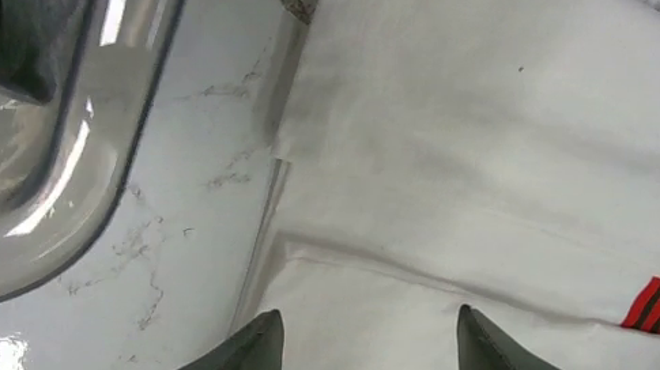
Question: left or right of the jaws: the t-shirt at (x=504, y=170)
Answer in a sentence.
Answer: The t-shirt at (x=504, y=170) lies to the gripper's right.

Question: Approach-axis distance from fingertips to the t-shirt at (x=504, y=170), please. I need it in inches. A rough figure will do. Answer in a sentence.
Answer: The approach-axis offset between the TCP and the t-shirt at (x=504, y=170) is 4 in.

